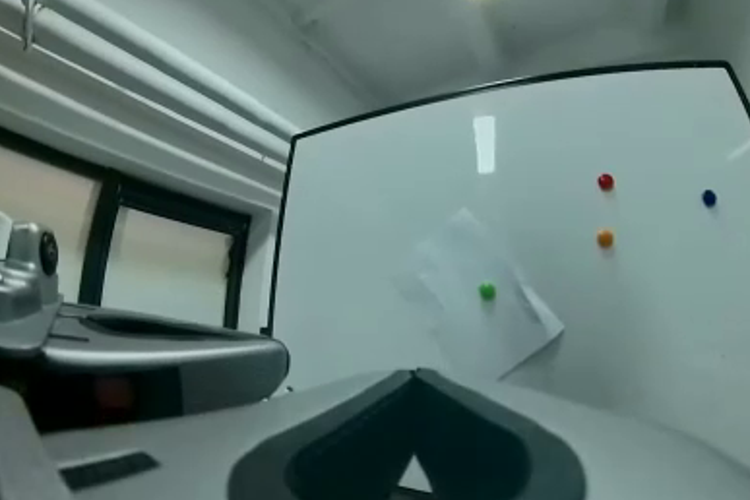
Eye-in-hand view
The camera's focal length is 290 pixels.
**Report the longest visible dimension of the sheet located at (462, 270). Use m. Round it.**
Looks like 0.30m.

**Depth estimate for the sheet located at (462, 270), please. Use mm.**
It's roughly 556mm from the lens.

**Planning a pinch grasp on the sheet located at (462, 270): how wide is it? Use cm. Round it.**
Roughly 20cm.

